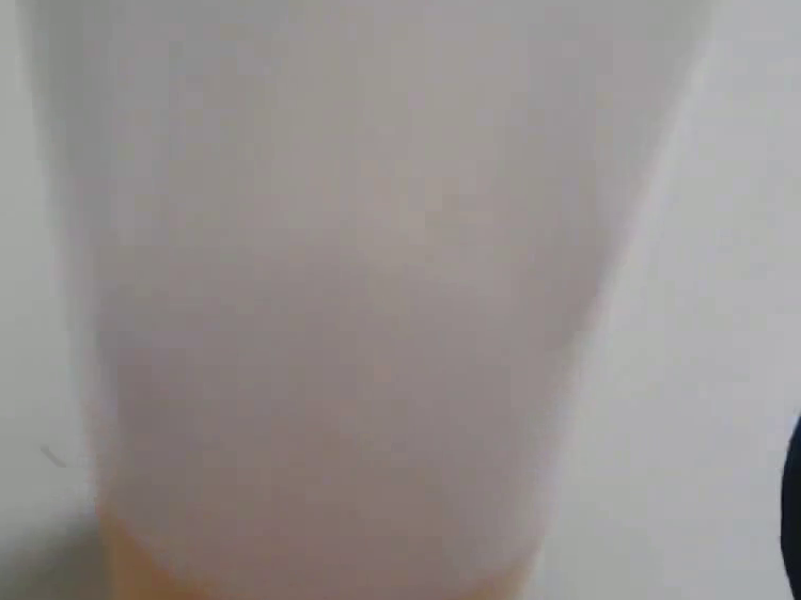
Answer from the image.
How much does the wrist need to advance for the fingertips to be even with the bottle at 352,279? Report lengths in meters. 0.108 m
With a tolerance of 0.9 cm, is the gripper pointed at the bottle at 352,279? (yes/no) no
